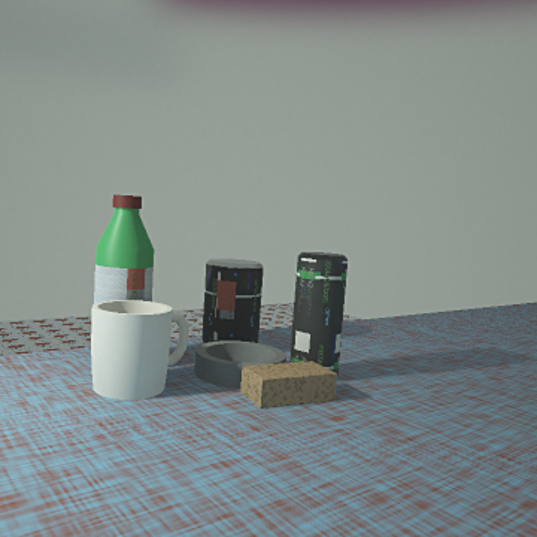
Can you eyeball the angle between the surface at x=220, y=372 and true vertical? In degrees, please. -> roughly 0°
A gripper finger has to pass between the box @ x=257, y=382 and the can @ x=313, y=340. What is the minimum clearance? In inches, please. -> roughly 0.6 in
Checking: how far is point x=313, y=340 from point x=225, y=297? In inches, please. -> roughly 5.6 in
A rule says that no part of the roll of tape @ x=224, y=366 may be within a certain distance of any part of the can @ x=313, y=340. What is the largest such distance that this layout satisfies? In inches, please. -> roughly 0.3 in
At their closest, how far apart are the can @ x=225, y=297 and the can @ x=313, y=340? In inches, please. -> roughly 3.2 in
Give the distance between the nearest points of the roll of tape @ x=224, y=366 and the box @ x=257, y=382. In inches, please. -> roughly 0.3 in
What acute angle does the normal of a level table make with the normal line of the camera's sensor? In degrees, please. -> roughly 84°
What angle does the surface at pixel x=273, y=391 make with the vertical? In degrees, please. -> roughly 0°
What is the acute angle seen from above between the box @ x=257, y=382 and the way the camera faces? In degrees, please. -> roughly 61°
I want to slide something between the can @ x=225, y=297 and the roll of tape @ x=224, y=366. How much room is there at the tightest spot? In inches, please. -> roughly 1.6 in
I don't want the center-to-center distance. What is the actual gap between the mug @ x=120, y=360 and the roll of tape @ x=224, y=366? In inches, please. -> roughly 0.6 in
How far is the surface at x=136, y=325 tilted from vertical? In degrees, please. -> roughly 0°
